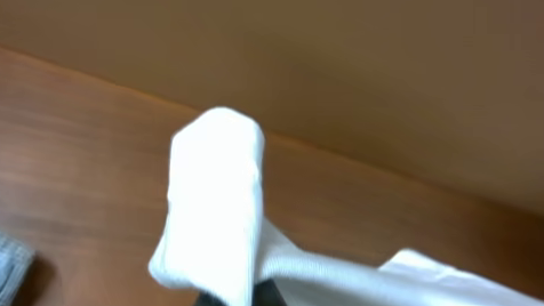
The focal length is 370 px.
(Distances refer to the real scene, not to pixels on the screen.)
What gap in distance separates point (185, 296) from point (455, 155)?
490 millimetres

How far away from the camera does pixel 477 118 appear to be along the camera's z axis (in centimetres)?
55.4

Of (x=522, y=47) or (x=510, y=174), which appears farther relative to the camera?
(x=510, y=174)

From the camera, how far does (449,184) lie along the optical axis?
0.734 meters

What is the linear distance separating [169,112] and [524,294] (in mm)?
714

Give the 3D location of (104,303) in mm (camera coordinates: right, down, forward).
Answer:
(-208, 187, 446)

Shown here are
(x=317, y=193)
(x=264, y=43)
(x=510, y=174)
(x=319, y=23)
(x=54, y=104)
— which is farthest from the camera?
(x=510, y=174)

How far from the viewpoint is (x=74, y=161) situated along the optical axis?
1.649ft

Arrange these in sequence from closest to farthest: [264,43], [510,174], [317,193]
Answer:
[264,43] < [317,193] < [510,174]

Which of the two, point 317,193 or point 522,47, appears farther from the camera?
point 317,193

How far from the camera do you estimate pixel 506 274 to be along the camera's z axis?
715 mm

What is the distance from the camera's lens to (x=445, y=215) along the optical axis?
0.720 m

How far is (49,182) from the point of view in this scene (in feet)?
1.571

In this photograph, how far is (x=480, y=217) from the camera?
753mm

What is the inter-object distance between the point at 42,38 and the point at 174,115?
217 millimetres

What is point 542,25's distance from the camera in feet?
1.326

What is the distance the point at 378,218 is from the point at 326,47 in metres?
0.336

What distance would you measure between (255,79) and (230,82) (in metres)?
0.040

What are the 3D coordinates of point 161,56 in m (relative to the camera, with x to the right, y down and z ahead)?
(-0.155, -0.135, 0.507)

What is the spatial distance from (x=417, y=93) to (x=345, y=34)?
148 mm

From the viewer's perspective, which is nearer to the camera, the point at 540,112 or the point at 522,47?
the point at 522,47

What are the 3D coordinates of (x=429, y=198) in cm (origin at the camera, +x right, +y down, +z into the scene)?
(29.5, 8.5, 72.3)

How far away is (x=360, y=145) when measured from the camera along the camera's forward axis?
2.141 feet
